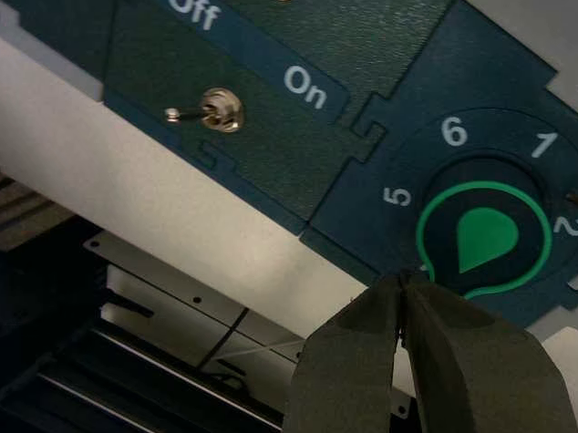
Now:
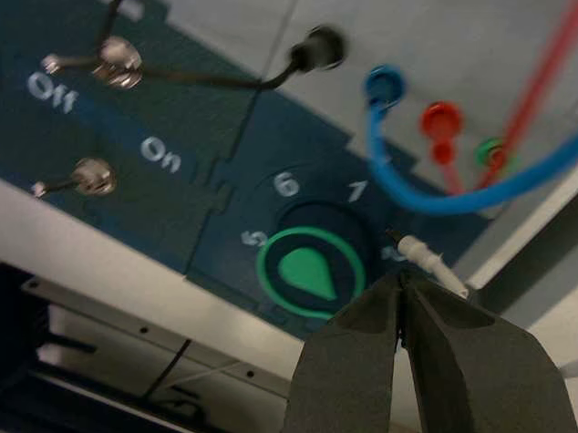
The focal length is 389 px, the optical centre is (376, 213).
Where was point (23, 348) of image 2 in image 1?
[88, 306]
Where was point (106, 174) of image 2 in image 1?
[236, 108]
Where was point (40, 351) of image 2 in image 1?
[103, 310]
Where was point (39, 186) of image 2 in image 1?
[172, 112]
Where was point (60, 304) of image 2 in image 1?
[118, 265]
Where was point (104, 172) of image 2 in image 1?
[234, 105]
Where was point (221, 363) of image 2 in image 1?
[273, 341]
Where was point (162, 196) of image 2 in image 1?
[295, 139]
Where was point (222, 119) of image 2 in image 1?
[392, 45]
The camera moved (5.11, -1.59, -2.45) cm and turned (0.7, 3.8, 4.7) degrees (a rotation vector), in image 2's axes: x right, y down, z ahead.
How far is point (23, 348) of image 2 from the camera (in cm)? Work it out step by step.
Same point in image 1: (88, 306)
Lens distortion: small
Corrected for the turn = (88, 306) rotated by (-0.7, -3.8, -4.7) degrees = (54, 342)
Disparity in x = 54 - 23 = 31 px
Pixels from centre = 54 - 376 = -322 px
Depth = (focal length * move right - pixels from centre * move ahead) / disparity = (389 * 5.11 - (-322) * (-2.45)) / 31 = (1987.79 - 788.9) / 31 = 1198.89 / 31 = 38.7 cm
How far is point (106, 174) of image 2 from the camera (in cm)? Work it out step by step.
Same point in image 1: (236, 108)
Lens distortion: small
Corrected for the turn = (236, 108) rotated by (-0.7, -3.8, -4.7) degrees = (198, 123)
Disparity in x = 198 - 106 = 92 px
Pixels from centre = 198 - 376 = -178 px
Depth = (focal length * move right - pixels from centre * move ahead) / disparity = (389 * 5.11 - (-178) * (-2.45)) / 92 = (1987.79 - 436.1) / 92 = 1551.69 / 92 = 16.9 cm
